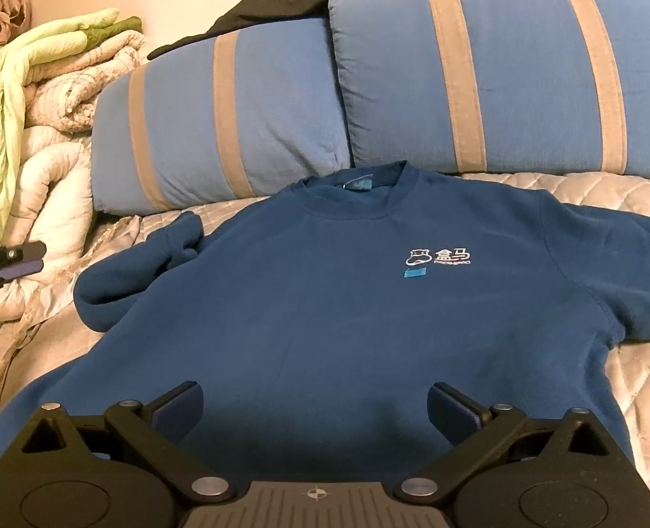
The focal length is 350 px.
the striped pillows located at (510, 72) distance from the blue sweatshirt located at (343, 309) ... 37.9 cm.
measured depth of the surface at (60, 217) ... 56.5 cm.
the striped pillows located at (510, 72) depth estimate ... 36.7 cm.
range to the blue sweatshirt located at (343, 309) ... 27.0 cm.
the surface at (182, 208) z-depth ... 65.6 cm.
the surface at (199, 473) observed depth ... 5.6 cm.
